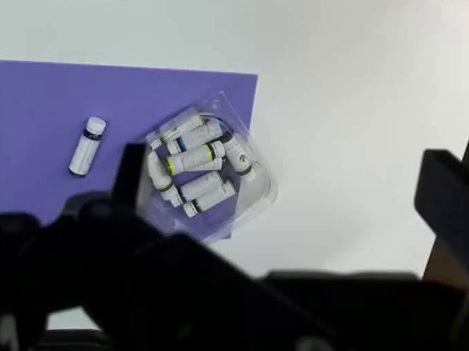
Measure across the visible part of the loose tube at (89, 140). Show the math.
True size ≈ 8.3 cm
Edges: (75, 175), (99, 117)
Apparent size = √((99 - 75)² + (175 - 117)²) = 63 px
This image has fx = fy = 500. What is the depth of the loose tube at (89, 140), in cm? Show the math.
Distance = focal length · true size / apparent size = 500 · 8.3 / 63 = 65.9 cm
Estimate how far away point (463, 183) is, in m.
0.14
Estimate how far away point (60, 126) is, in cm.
63.1
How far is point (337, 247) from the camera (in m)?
0.81
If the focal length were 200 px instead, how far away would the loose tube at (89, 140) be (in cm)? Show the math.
Distance = focal length · true size / apparent size = 200 · 8.3 / 63 = 26.3 cm
